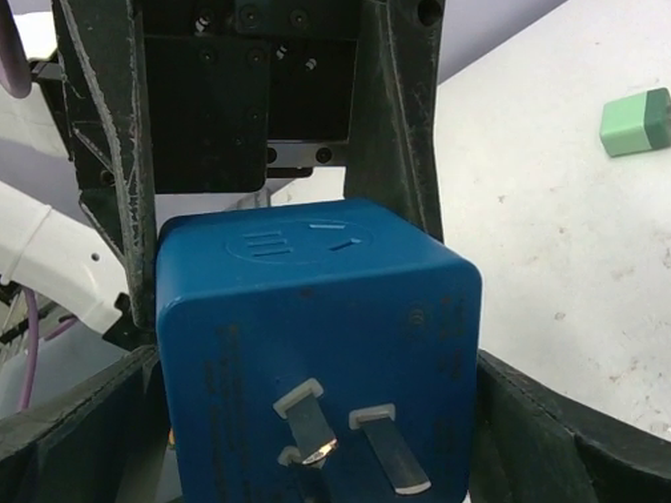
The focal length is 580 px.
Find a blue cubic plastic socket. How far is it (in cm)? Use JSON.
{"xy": [313, 290], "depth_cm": 9.8}
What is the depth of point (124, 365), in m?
0.125
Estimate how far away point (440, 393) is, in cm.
10.8
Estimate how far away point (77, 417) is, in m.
0.094
